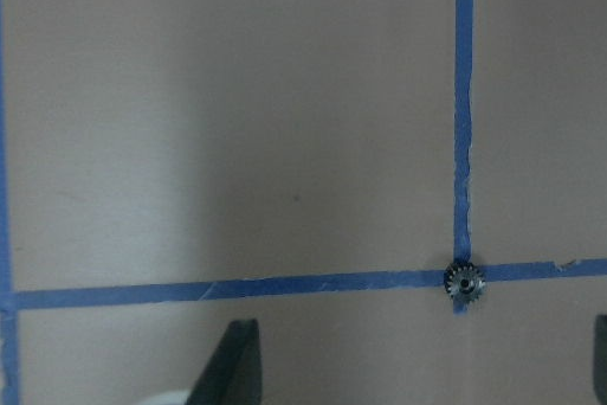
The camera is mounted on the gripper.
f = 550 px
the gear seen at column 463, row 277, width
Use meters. 0.024
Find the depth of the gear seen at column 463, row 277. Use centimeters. 31.1
